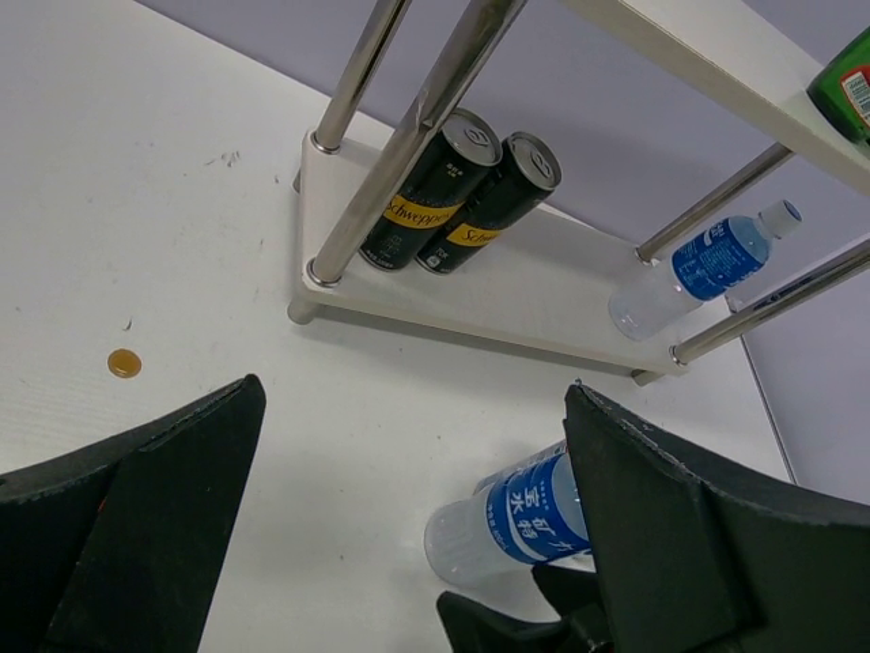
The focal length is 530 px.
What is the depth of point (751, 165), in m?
0.617
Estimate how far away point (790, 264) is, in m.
0.923
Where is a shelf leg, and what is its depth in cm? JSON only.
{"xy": [484, 21], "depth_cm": 27.9}
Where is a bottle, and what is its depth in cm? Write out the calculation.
Pixel: (732, 250)
Edge pixels: (616, 325), (796, 208)
Span in pixels = sqrt((796 - 616)^2 + (325 - 208)^2) = 215 px
Physical span: about 21.5 cm
Depth = focal length * physical span / span in pixels = 530 * 21.5 / 215 = 53.0 cm
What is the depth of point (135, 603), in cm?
8.7
